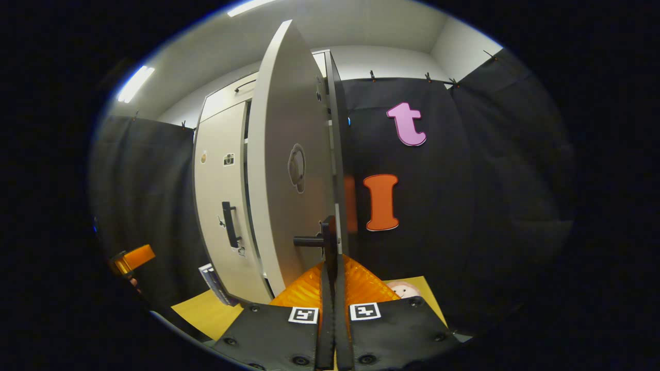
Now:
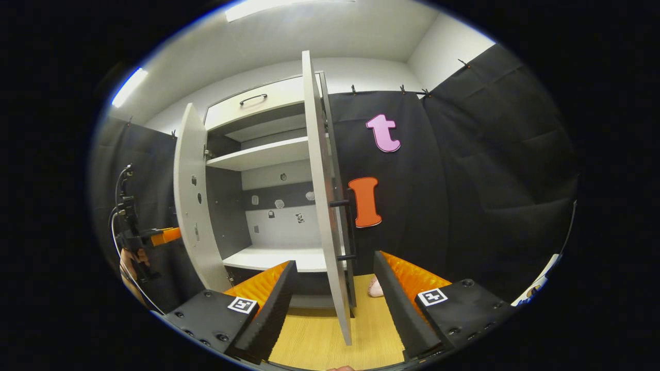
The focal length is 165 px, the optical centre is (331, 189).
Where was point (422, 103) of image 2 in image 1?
[450, 94]
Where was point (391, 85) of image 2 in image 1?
[415, 73]
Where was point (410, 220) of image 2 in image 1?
[430, 226]
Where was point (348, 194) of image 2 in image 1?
[362, 193]
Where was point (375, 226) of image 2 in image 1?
[389, 230]
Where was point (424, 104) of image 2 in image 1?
[452, 94]
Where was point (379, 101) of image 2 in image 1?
[402, 88]
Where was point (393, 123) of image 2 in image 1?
[418, 114]
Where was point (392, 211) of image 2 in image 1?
[410, 215]
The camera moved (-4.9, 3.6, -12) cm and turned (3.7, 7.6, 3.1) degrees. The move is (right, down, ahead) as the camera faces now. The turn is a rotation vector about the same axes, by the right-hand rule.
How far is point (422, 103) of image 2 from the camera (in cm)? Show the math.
Same point in image 1: (450, 94)
Lens distortion: too large to triangulate
Depth ≈ 94.2 cm
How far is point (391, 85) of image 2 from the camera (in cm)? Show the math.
Same point in image 1: (415, 73)
Lens distortion: too large to triangulate
Depth ≈ 136.9 cm
